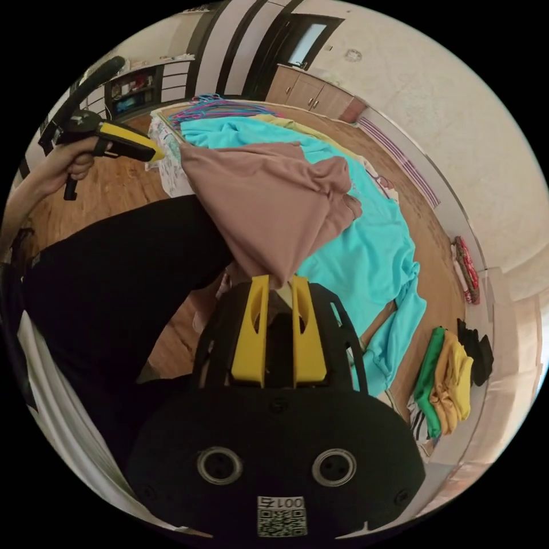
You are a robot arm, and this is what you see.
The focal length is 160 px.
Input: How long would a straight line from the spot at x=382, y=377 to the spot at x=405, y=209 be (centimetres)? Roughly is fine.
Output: 87 cm or so.
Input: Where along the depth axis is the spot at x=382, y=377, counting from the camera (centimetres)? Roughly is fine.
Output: Roughly 24 cm from the viewpoint.
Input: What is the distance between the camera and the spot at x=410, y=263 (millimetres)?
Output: The depth is 385 mm.
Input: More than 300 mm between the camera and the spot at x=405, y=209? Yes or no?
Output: yes
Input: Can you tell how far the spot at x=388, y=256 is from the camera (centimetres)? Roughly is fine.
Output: Roughly 34 cm from the viewpoint.
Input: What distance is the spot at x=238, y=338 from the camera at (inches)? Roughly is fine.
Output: The camera is 3 in from the spot at x=238, y=338.
